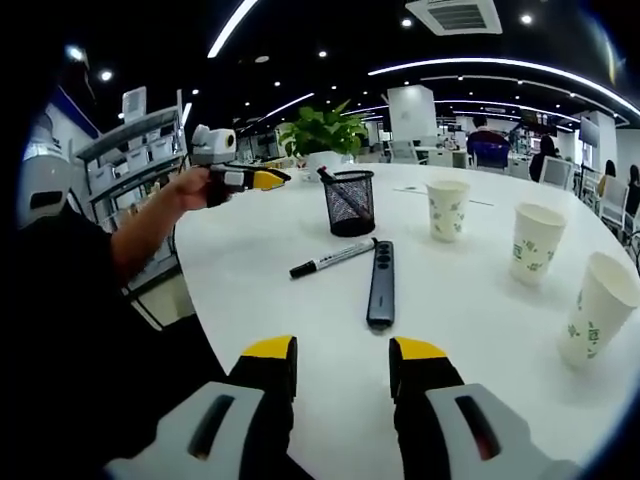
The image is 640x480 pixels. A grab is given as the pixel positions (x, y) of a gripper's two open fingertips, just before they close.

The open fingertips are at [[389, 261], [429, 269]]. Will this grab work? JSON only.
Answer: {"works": false, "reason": "finger_hits_object"}

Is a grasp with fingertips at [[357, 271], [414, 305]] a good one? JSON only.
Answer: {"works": true}

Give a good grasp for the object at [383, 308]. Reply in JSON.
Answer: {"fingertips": [[364, 272], [403, 269]]}

